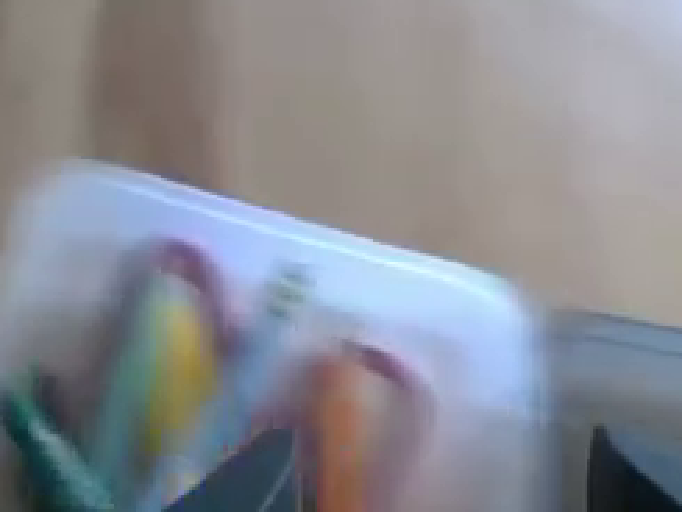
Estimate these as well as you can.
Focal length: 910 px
How far is the point at <644, 335> from where the picture was taken? Round it. 12 inches
At what distance from the camera does the point at <112, 363> appear? Round it. 9 inches
Is the point at <257, 185> located more distant from the camera compared to the point at <544, 48>? no
From the viewpoint of this shot, is the point at <552, 301> under 28 inches away? yes
